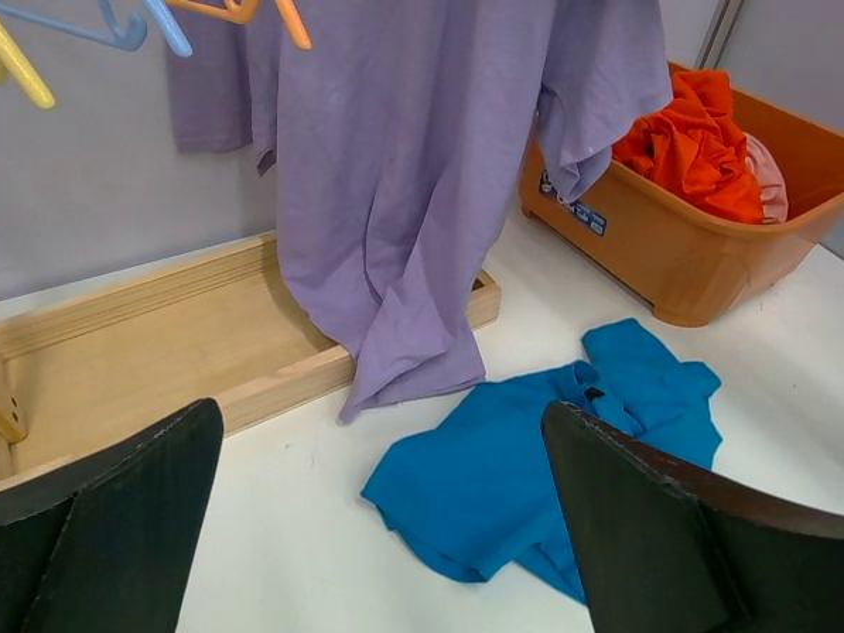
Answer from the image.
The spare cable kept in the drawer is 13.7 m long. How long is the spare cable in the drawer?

13.7 m

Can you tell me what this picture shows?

Between two dark gripper fingers, a purple garment hangs over a wooden tray, with a blue cloth lying on a white surface, an orange-brown bin of fabric behind it and a few coloured hangers at the top.

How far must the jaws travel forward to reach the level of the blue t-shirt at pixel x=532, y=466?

16.3 cm

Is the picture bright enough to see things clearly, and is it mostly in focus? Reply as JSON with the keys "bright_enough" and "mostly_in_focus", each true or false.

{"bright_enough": true, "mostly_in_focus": true}

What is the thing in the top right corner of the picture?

It's an orange-brown plastic bin with red and pink cloth inside.

